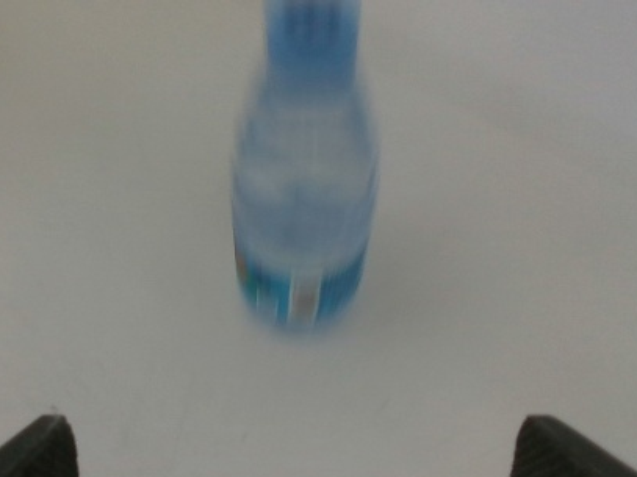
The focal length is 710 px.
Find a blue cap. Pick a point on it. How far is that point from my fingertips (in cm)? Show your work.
Where the fingertips would meet: pixel (290, 476), depth: about 11.9 cm
Blue cap: pixel (324, 30), depth: about 22.8 cm
Ahead = object depth - fingertip depth = 22.8 - 11.9 = 10.9 cm
Right of the fingertips: about 1.8 cm
Down from the fingertips: about -11.4 cm
Distance = sqrt(ahead^2 + right^2 + down^2) = sqrt(10.9^2 + 1.8^2 + (-11.4)^2) = 15.9 cm
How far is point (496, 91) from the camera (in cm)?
45.2
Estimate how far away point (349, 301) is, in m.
0.36
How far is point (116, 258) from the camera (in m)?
0.40
